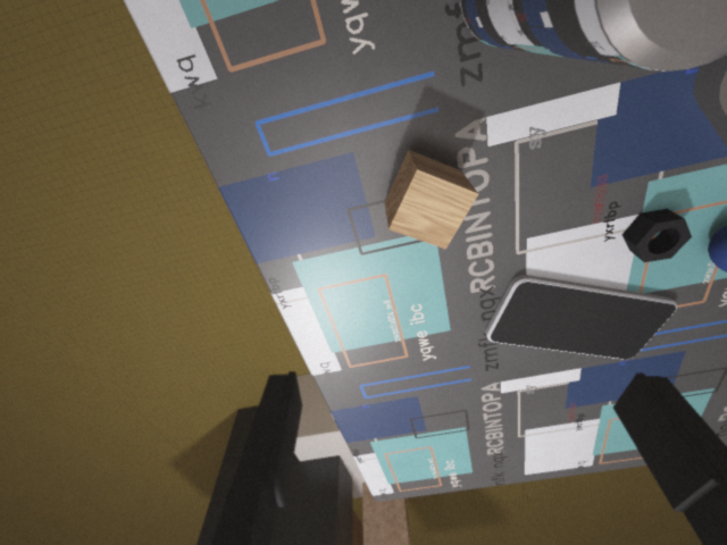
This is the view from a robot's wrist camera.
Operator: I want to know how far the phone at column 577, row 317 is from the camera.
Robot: Estimated at 30.1 cm.
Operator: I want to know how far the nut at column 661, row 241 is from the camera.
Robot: Estimated at 26.3 cm.
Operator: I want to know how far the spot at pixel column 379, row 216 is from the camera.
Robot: Estimated at 25.5 cm.
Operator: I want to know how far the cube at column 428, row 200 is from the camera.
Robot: Estimated at 20.7 cm.
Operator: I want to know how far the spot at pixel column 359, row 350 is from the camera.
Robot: Estimated at 33.0 cm.
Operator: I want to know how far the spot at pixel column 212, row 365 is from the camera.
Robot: Estimated at 140.4 cm.
